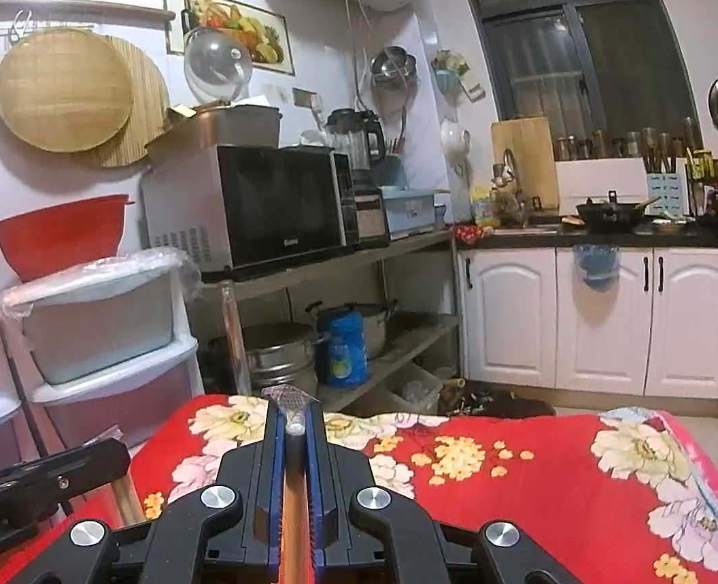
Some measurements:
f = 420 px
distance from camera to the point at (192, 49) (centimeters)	106.2
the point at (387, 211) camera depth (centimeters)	136.0
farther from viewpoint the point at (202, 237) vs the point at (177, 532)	point at (202, 237)
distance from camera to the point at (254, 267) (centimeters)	84.5
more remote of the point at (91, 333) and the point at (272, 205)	point at (272, 205)
